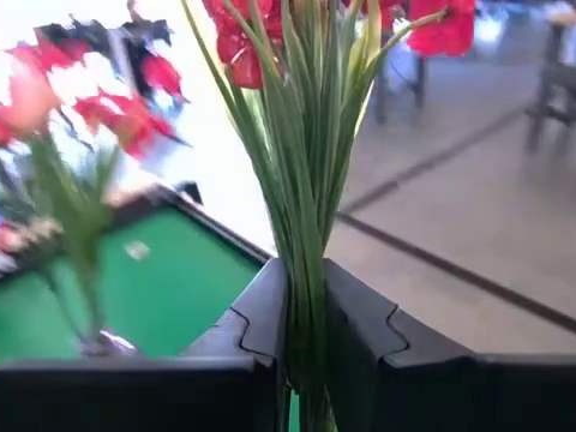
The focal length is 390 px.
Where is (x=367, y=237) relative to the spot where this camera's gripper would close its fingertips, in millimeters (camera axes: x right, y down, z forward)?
(396, 88, 1883)

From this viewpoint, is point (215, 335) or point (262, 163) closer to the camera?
point (215, 335)

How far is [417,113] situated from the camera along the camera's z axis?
3.387 meters

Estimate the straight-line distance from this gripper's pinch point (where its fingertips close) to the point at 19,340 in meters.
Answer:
0.541

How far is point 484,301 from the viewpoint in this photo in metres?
1.556

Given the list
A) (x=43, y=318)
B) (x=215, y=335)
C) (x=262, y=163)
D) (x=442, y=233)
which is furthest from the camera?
(x=442, y=233)

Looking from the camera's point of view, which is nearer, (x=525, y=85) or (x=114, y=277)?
(x=114, y=277)

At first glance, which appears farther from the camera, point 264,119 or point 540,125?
point 540,125

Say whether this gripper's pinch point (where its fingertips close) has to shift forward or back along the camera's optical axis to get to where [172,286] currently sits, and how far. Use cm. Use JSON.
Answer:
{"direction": "forward", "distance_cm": 44.3}

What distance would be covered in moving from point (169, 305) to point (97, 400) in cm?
51.8

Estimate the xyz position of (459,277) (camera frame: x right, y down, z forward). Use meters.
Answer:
(0.727, 0.263, 1.683)

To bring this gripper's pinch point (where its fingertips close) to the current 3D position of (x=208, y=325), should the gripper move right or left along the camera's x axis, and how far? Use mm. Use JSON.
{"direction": "left", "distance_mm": 107}

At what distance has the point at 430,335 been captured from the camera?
0.065 metres

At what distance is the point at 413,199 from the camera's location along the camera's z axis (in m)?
2.246

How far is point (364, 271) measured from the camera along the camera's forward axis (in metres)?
1.774

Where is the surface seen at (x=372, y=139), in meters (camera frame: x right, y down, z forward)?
(0.646, -0.588, 3.012)

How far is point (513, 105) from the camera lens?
329.3cm

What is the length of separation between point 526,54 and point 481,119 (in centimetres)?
122.3

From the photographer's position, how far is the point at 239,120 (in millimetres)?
104

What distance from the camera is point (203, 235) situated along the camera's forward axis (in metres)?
0.657

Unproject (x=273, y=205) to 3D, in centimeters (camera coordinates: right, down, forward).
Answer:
(-0.4, -0.3, 10.1)

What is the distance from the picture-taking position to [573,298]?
1.538 meters

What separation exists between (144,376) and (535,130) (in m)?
3.302

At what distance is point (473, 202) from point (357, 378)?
2.322m

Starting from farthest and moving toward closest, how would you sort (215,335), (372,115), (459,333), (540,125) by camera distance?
(372,115), (540,125), (459,333), (215,335)

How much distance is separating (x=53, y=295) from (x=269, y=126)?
0.590 metres

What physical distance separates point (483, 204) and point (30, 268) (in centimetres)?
211.9
